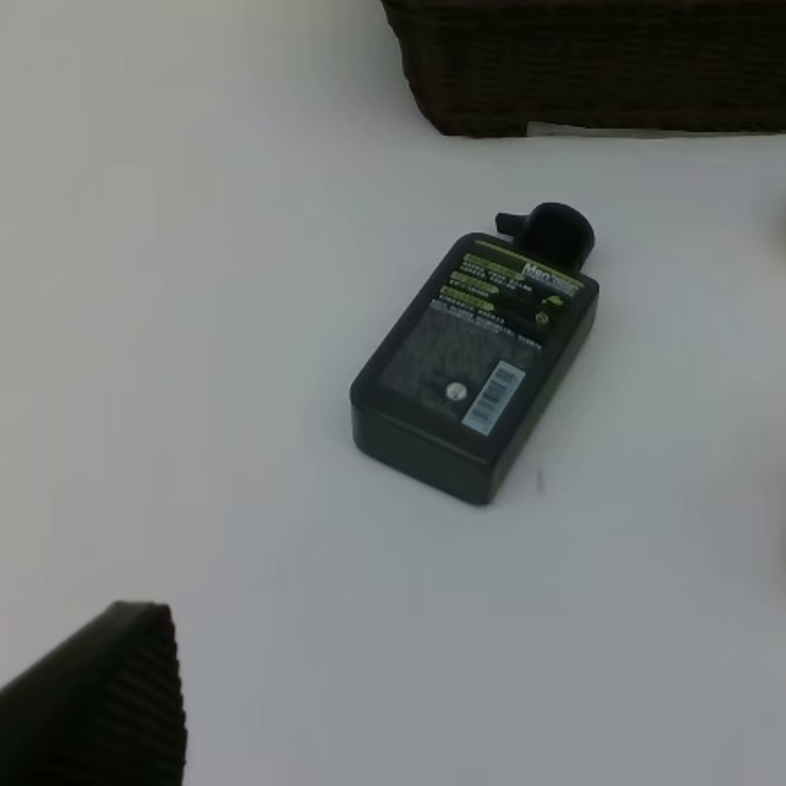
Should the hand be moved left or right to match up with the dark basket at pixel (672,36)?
Right.
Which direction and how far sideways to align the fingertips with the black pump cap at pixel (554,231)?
0.9 inches to the right.
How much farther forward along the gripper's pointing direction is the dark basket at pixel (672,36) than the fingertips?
~15.5 inches.
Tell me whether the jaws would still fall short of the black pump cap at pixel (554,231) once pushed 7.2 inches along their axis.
Yes.
